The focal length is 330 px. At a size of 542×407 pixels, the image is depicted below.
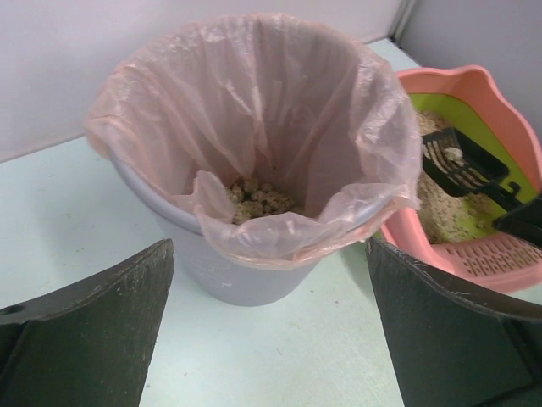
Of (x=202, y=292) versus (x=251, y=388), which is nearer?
(x=251, y=388)

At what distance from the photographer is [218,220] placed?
218mm

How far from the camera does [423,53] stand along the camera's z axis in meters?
0.82

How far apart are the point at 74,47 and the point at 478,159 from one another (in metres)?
0.60

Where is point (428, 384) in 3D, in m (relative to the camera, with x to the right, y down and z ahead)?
(0.044, 0.051, 0.094)

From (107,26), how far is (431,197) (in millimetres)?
560

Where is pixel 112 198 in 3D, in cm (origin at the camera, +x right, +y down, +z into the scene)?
(-25.0, -1.1, 50.9)

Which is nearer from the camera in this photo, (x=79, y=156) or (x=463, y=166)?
(x=463, y=166)

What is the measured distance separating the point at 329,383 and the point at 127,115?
1.239 feet

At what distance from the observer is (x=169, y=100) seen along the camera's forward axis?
0.31 m

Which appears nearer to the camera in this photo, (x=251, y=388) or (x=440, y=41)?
(x=251, y=388)

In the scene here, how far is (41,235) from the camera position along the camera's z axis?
1.534 feet

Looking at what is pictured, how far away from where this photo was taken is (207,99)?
0.35m

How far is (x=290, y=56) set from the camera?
1.127ft

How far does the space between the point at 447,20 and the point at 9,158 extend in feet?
3.01

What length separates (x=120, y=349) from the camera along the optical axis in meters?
0.10

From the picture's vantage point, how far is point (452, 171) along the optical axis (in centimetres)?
46.7
